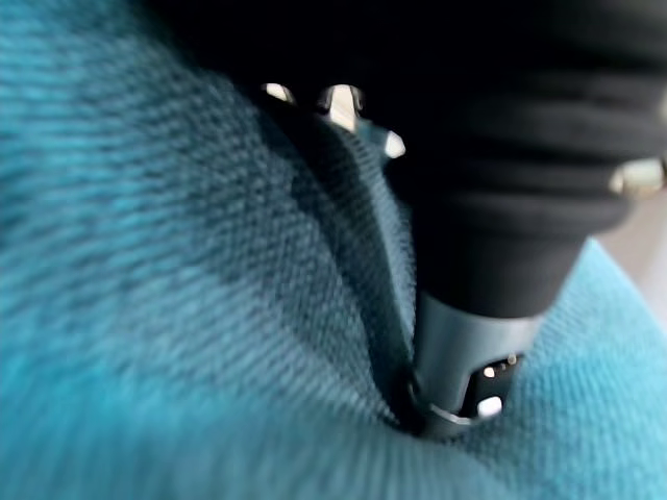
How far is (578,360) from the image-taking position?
8.6 cm

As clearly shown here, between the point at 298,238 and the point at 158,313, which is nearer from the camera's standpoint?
the point at 158,313

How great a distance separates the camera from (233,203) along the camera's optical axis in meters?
0.072

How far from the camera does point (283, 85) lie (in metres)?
0.080

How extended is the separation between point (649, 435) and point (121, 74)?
0.140m

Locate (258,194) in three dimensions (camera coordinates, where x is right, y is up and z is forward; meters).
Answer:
(-0.020, 0.016, 0.077)

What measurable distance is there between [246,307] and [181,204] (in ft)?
0.081

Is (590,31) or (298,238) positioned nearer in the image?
(590,31)

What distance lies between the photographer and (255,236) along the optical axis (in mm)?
73

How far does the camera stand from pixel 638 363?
0.286 ft

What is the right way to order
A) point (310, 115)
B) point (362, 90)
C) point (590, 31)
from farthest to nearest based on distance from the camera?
point (310, 115) → point (362, 90) → point (590, 31)

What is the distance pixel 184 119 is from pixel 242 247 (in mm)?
30

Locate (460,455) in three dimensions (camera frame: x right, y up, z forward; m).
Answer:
(0.027, -0.046, 0.073)

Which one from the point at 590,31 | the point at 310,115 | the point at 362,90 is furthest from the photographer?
the point at 310,115

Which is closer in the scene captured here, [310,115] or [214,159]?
[214,159]

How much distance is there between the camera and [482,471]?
0.231 ft

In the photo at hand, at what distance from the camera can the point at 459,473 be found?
2.65 inches

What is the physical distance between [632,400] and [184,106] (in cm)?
12.9

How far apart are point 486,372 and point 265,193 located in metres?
0.067

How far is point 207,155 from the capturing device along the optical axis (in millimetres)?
71

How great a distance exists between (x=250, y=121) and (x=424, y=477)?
0.090 metres

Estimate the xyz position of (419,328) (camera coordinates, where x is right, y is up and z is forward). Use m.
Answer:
(0.019, -0.017, 0.076)

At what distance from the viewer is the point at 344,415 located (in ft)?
0.221
